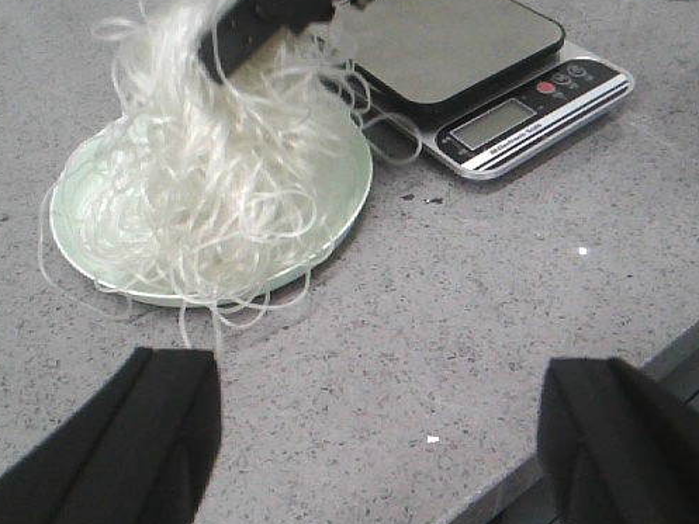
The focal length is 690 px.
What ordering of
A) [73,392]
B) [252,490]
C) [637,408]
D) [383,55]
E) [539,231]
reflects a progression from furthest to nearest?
[383,55] → [539,231] → [73,392] → [252,490] → [637,408]

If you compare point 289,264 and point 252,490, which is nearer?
point 252,490

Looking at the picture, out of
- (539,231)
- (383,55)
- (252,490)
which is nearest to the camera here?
(252,490)

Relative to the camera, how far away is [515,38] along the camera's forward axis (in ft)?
1.489

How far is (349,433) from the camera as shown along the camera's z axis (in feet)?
1.017

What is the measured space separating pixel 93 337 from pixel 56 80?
0.870 feet

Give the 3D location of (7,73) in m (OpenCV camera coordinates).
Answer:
(-0.264, -0.146, 0.549)

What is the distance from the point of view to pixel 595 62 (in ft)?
1.479

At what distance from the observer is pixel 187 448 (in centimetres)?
9.4

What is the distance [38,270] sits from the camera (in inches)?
15.68

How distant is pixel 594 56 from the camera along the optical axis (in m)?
0.457

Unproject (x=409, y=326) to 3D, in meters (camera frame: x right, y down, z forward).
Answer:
(0.030, 0.032, 0.346)

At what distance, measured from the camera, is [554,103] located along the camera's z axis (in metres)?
0.424

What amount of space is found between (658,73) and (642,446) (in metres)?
0.453

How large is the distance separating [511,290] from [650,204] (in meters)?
0.106

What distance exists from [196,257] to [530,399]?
0.557ft

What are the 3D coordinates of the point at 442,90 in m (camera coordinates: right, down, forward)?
(0.057, -0.106, 0.420)

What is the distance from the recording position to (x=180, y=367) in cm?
10.2

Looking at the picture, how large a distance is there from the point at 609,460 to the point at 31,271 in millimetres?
377

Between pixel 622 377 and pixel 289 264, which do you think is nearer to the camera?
pixel 622 377

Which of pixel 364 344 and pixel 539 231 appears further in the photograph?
pixel 539 231

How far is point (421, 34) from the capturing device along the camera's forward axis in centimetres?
46.7

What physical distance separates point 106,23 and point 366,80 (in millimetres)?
262
